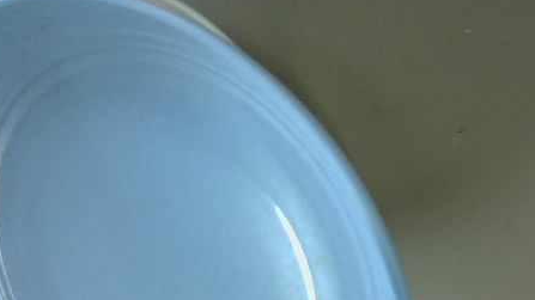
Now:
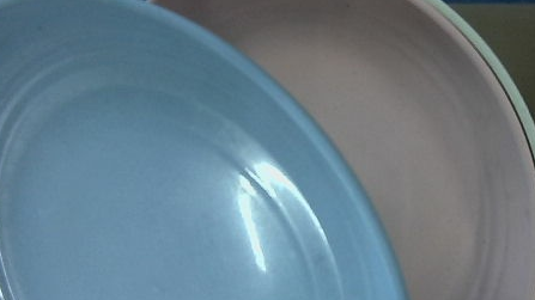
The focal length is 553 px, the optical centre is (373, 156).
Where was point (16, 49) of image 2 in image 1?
out of view
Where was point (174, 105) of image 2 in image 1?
out of view
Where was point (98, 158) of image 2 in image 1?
out of view
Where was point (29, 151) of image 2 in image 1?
out of view
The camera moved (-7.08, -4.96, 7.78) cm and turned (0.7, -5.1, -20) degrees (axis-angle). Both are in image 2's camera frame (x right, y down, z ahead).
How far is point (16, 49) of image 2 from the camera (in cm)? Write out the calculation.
Match in image 1: out of view, so can't triangulate
Estimated depth ≈ 17.1 cm
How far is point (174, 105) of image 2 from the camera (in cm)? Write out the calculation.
Match in image 1: out of view, so can't triangulate
Estimated depth ≈ 17.7 cm
